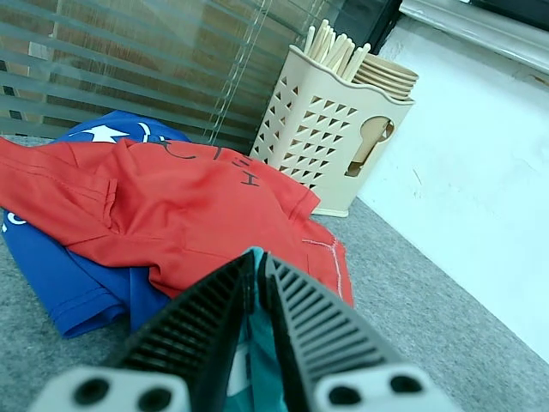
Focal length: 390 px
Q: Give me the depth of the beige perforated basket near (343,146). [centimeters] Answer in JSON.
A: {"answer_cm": 44.3}
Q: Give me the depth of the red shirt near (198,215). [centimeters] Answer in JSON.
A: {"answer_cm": 28.2}
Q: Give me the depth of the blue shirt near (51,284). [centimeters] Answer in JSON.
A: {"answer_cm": 21.1}
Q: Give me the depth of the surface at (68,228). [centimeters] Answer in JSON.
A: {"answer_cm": 23.5}
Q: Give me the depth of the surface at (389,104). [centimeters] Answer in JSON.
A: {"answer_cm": 43.1}
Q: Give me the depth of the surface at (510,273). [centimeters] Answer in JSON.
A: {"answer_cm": 45.9}
